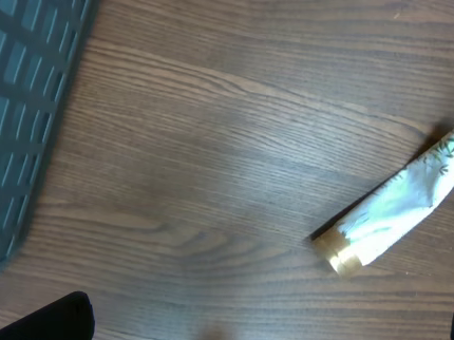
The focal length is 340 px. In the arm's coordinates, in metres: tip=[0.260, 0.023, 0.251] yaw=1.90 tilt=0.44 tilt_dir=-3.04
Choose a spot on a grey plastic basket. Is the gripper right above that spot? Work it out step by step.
Grey plastic basket: at (6, 43)
Where the gripper would land: (239, 217)
Offset right in the image ≈ -0.143 m
Offset up in the image ≈ 0.117 m
Image right, in the arm's axes = (cos(yaw), sin(yaw)) = (cos(1.90), sin(1.90)) = (-0.323, 0.946)
Image up, in the arm's axes = (-sin(yaw), cos(yaw)) = (-0.946, -0.323)
Move = offset right * image right + offset up * image up = -0.143 * (-0.323, 0.946) + 0.117 * (-0.946, -0.323) = (-0.064, -0.173) m
Goal = tip + move = (0.260, 0.023) + (-0.064, -0.173) = (0.196, -0.150) m
Distance to move = sqrt((-0.064)^2 + (-0.173)^2) = 0.184 m
Lined up (within 0.02 m)? 0.184 >= 0.02, so no
